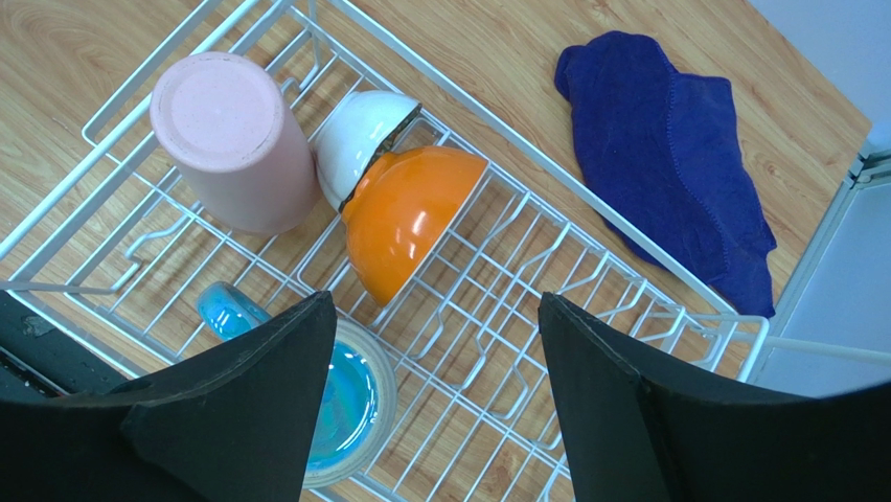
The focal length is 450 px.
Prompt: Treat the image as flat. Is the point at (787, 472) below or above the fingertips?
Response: below

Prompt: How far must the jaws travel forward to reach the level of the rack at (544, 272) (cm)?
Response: about 17.3 cm

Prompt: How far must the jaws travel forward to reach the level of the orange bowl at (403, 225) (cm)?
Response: about 8.7 cm

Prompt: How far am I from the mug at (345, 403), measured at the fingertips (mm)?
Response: about 104 mm

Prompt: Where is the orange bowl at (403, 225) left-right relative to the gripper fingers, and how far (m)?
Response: 0.020 m to the left

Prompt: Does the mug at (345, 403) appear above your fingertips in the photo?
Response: no

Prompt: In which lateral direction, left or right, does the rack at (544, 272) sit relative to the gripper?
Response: right

